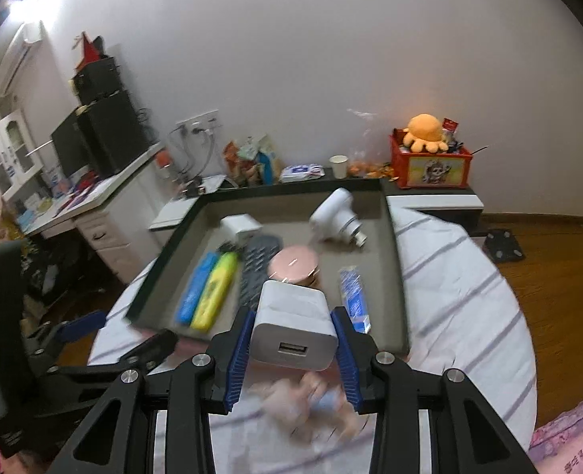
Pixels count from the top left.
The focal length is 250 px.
From where the camera is, is the surface at (157, 124) the more distant one compared to the surface at (414, 244)? Yes or no? -> yes
what depth is the surface at (473, 349) at -> approximately 17.0 centimetres
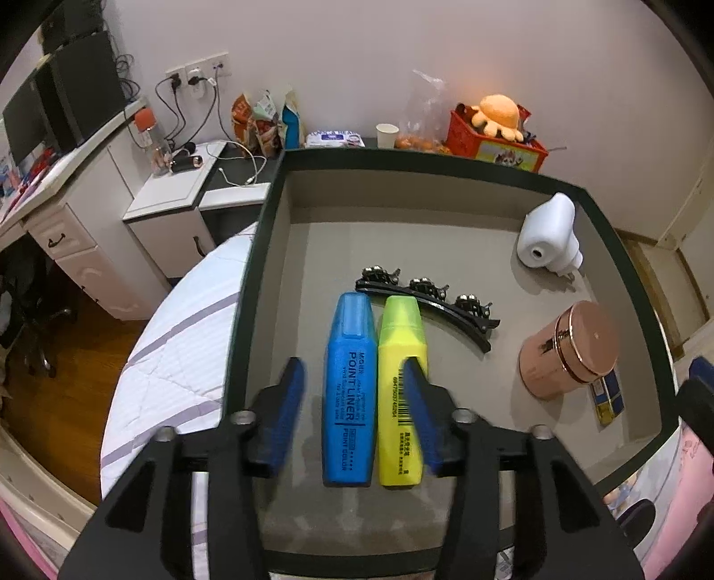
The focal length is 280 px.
From where the camera is, is the surface at (223, 272) the more distant one compared to the surface at (271, 355)? Yes or no? -> yes
what depth is the surface at (359, 272) at -> approximately 18.6 centimetres
